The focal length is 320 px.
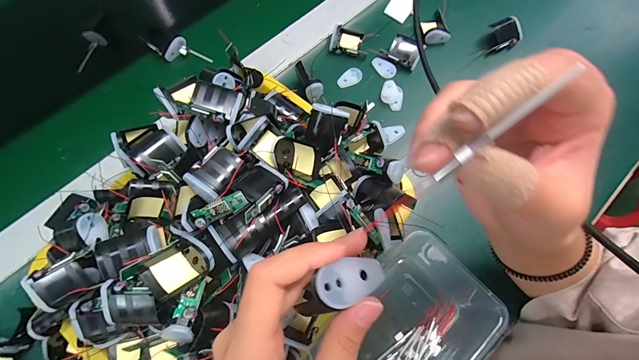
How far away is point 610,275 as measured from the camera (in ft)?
0.754

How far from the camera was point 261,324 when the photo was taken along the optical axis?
5.16 inches

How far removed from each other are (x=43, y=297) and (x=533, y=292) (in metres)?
0.402

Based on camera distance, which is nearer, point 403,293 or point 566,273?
point 566,273

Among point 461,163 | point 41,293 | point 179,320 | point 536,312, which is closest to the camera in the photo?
point 461,163

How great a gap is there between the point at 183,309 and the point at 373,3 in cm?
44.3

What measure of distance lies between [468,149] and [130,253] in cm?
24.6

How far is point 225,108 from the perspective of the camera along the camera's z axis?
28.8cm

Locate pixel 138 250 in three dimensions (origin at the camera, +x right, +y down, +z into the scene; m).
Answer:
(-0.139, 0.054, 0.245)

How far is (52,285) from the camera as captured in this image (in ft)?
0.801

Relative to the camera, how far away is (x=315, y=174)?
275 millimetres

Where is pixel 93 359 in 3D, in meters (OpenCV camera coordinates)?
(-0.200, 0.160, 0.283)

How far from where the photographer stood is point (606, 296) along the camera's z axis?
0.226m

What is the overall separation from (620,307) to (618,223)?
3.194ft

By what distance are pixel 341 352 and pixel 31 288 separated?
0.250 metres

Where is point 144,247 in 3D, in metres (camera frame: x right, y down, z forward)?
(-0.136, 0.052, 0.247)

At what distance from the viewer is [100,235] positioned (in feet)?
0.922

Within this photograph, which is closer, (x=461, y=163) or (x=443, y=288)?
(x=461, y=163)

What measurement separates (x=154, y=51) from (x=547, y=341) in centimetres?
54.5

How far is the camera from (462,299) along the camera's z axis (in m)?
0.327

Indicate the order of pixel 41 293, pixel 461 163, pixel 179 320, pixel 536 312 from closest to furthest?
pixel 461 163 → pixel 179 320 → pixel 41 293 → pixel 536 312

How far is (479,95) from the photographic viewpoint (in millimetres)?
102

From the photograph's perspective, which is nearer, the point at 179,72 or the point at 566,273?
the point at 566,273
